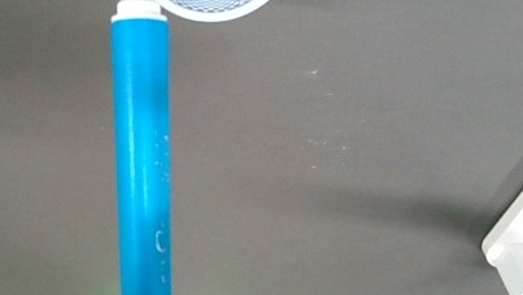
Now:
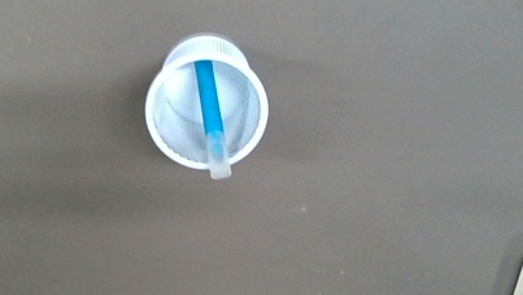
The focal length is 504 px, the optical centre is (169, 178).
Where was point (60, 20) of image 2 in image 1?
out of view
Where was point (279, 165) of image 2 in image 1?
[294, 15]
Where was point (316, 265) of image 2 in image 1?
[315, 138]
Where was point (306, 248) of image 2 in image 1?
[308, 118]
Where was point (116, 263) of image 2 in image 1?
[82, 115]
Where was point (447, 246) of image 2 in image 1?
[470, 131]
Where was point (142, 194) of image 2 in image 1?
hidden
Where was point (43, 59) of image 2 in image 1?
out of view
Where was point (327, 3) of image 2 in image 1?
out of view
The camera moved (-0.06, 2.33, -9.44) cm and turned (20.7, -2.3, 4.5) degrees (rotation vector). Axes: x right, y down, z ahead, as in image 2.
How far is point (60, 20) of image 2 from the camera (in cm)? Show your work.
In image 1: out of view, so can't triangulate
Depth ≈ 45.7 cm
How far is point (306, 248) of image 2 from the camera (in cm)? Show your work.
In image 1: (308, 118)
Lens distortion: small
With the camera's turn undone = (308, 118) rotated by (-20.7, 2.3, -4.5) degrees = (335, 291)
Disparity in y = 291 - 248 = 43 px
Pixels from centre = 291 - 178 = 113 px
Depth = (focal length · move down - pixels from centre · move ahead) / disparity = (504 · 2.33 - 113 · (-9.44)) / 43 = (1174.32 - (-1066.72)) / 43 = 2241.04 / 43 = 52.1 cm
